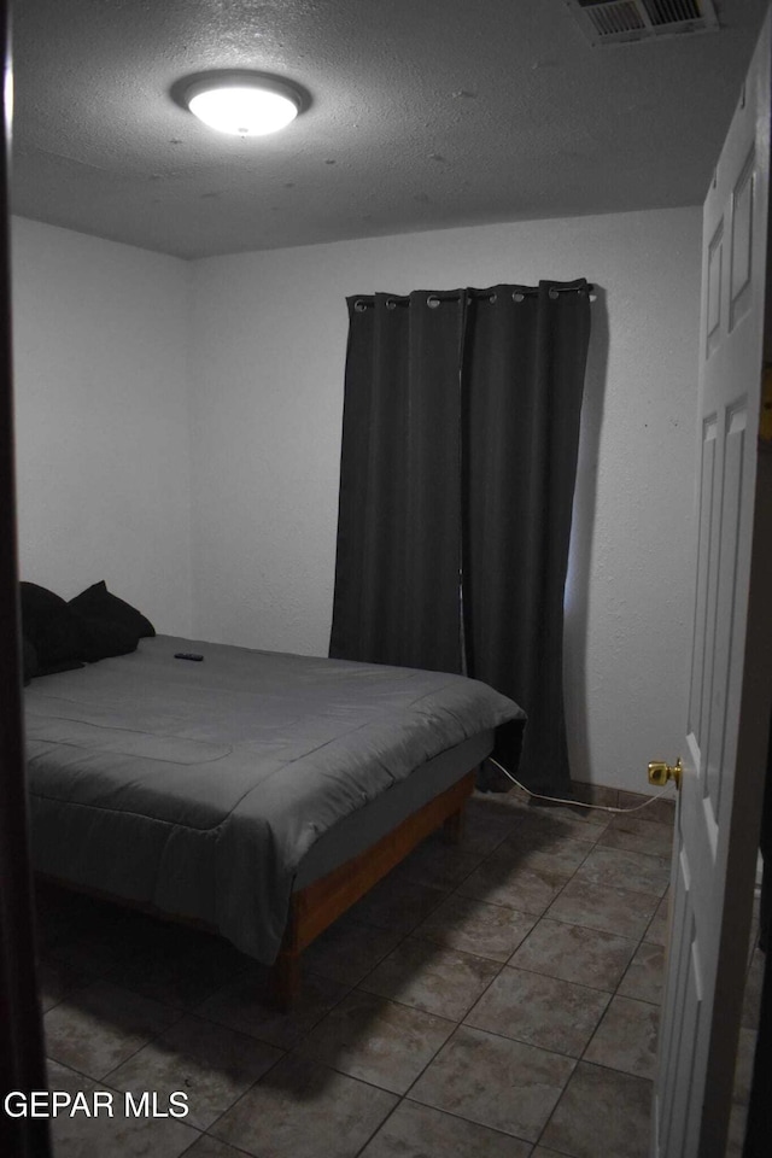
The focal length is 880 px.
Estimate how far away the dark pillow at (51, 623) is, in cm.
378.5
